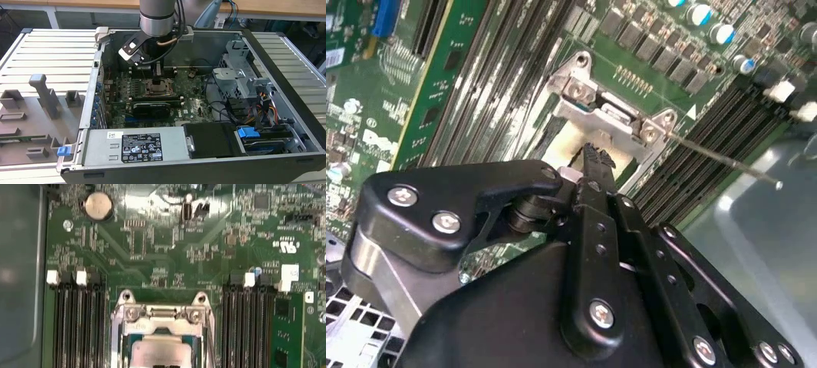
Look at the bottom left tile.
* **required jaw opening for the round battery located at (97, 204):** 0.8 inches
* **distance camera to the round battery located at (97, 204):** 7.1 inches
